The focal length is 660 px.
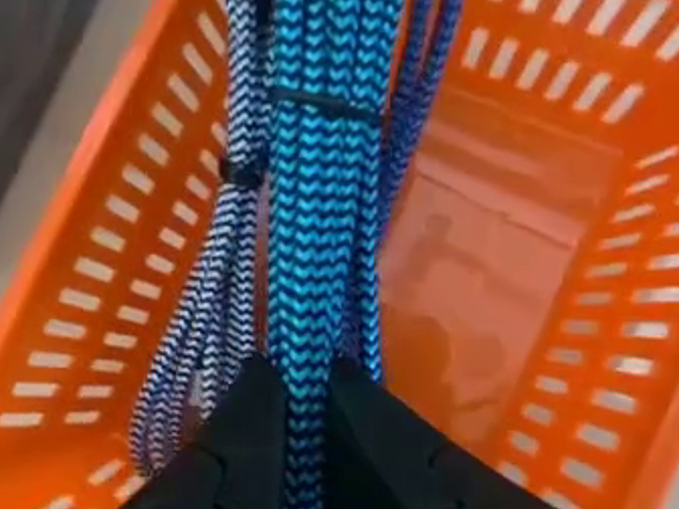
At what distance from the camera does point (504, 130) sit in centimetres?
17.3

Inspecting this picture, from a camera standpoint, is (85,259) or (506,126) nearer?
(85,259)

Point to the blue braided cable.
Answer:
(336,219)

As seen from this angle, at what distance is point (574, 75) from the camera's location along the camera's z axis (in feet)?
0.529

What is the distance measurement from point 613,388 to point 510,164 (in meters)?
0.064

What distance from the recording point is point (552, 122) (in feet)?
0.566

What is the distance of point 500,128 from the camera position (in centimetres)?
17.3

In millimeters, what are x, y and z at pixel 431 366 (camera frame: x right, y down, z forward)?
(22, 27, 164)

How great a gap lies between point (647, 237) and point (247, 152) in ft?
0.286

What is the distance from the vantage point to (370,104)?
0.096 metres

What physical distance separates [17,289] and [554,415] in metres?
0.111

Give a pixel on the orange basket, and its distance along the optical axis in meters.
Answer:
(649, 279), 0.136 meters

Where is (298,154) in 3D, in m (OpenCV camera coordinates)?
(-0.006, -0.014, 0.094)

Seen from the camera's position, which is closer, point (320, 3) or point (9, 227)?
point (320, 3)

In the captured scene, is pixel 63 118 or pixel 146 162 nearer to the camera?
pixel 146 162

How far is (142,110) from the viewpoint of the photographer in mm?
122

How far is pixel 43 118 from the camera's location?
18.1 centimetres

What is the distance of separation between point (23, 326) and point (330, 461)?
63 millimetres

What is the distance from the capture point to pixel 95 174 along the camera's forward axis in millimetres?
117
